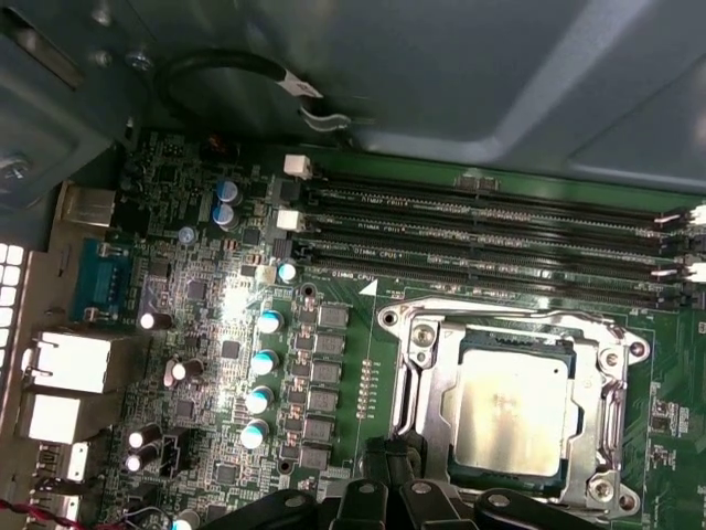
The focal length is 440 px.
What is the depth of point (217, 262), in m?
0.170
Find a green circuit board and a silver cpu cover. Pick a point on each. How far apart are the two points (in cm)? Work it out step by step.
Green circuit board: pixel (216, 282), depth ≈ 16.9 cm
Silver cpu cover: pixel (523, 402), depth ≈ 15.6 cm
Difference in the image plane ≈ 12.1 cm
Depth difference = 16.9 - 15.6 = 1.3 cm
Total distance = sqrt(difference in the image plane^2 + depth difference^2) = sqrt(12.1^2 + 1.3^2) = 12.2 cm
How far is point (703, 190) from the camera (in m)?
0.167
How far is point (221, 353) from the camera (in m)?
0.166
